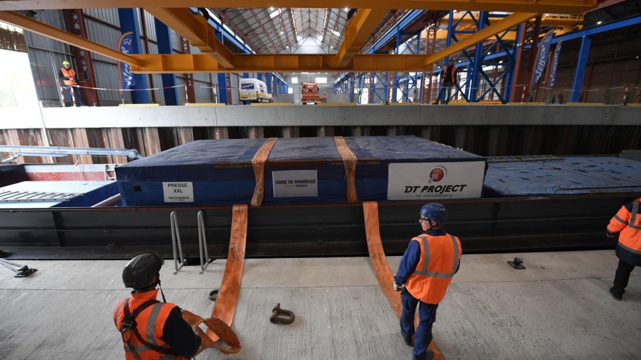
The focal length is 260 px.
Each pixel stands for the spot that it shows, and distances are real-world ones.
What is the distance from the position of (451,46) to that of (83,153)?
1103cm

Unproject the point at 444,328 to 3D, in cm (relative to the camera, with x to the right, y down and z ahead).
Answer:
(139, 167, 297)

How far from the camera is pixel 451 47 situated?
657 cm

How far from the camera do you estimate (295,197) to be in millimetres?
4500

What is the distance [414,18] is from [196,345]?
19011mm

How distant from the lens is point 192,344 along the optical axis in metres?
1.73

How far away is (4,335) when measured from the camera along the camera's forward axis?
112 inches

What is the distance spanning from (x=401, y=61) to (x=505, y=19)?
277 cm

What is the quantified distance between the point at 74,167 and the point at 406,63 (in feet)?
34.9

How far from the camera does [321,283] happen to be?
146 inches

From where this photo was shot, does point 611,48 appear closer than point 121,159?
No

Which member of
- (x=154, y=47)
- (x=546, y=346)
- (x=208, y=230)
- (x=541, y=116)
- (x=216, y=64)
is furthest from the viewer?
(x=154, y=47)

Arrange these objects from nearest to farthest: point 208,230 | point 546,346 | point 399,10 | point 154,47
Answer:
1. point 546,346
2. point 208,230
3. point 399,10
4. point 154,47

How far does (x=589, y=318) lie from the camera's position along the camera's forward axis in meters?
3.11

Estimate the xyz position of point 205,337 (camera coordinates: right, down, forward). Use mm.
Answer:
(-1114, 1522, 2547)

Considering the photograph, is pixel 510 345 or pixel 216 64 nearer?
pixel 510 345

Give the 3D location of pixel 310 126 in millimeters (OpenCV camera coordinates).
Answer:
(-399, -2058, 10211)

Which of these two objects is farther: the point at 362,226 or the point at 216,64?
the point at 216,64

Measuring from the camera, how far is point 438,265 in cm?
224

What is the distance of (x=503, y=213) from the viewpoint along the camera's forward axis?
15.4ft

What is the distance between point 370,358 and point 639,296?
376 centimetres

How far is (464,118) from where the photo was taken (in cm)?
1012

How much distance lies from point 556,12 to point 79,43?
27.0 ft
